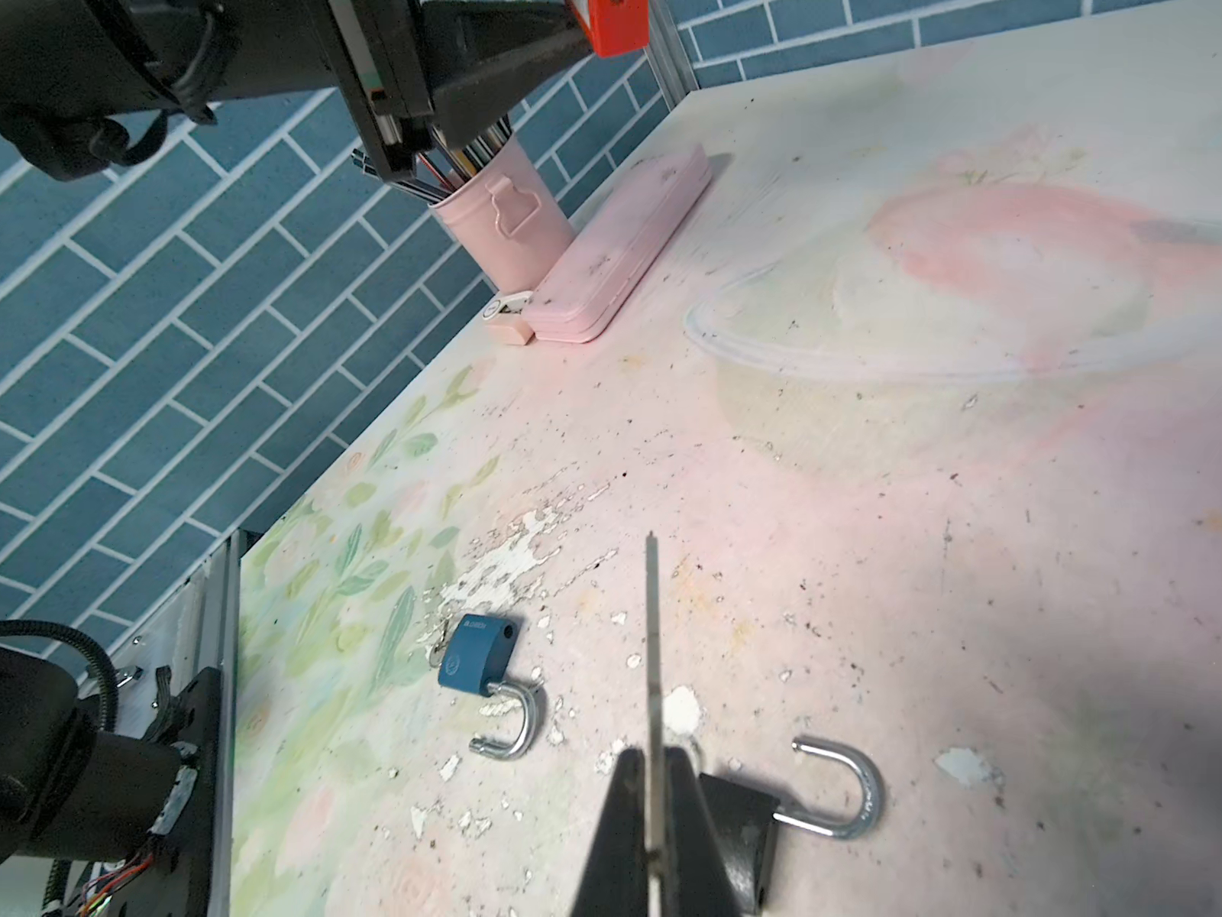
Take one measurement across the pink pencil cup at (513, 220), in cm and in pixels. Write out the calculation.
Real size ≈ 8.7 cm
Edges: (471, 256), (549, 191)
Size in the image = √((549 - 471)² + (256 - 191)²) = 102 px
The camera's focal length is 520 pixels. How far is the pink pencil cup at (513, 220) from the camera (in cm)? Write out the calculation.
Depth = focal length × real size / size in the image = 520 × 8.7 / 102 = 44.4 cm
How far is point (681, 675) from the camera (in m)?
0.22
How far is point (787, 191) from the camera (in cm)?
38.8
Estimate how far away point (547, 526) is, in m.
0.32
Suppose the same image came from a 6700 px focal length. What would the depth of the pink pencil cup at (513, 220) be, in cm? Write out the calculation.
Depth = focal length × real size / size in the image = 6700 × 8.7 / 102 = 571.5 cm
